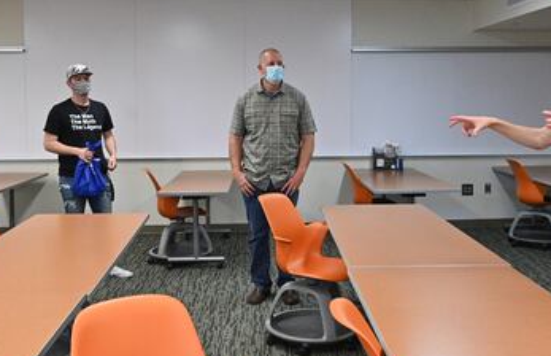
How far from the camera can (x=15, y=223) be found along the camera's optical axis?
673 cm

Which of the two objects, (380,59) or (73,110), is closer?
(73,110)

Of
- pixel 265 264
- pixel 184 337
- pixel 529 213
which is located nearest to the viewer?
pixel 184 337

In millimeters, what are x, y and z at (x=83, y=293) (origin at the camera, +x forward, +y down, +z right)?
(2183, 418, -700)

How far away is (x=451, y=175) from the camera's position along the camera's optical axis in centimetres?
693

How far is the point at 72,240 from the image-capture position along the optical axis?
2.98 m

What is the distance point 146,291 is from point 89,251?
1995 millimetres

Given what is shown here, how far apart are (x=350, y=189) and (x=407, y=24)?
1996 mm

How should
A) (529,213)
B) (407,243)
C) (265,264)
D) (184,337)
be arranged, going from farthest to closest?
(529,213)
(265,264)
(407,243)
(184,337)

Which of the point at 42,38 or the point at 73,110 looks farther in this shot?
the point at 42,38

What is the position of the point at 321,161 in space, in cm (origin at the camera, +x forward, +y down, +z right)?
(681, -20, 53)

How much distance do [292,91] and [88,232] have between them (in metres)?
1.73

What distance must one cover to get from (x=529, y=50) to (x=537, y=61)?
0.54 feet

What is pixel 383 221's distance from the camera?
3437 mm

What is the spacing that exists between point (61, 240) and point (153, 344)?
1.48m

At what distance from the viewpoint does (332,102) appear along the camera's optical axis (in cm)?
674

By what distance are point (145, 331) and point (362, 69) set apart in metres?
5.46

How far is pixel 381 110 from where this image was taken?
22.3 feet

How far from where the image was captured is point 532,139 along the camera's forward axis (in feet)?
7.31

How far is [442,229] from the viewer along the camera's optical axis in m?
3.22

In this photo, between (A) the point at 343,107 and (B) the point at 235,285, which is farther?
(A) the point at 343,107

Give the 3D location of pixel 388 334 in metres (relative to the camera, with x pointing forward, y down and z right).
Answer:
(1.77, 0.46, 0.33)

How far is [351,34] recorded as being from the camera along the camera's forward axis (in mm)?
6656
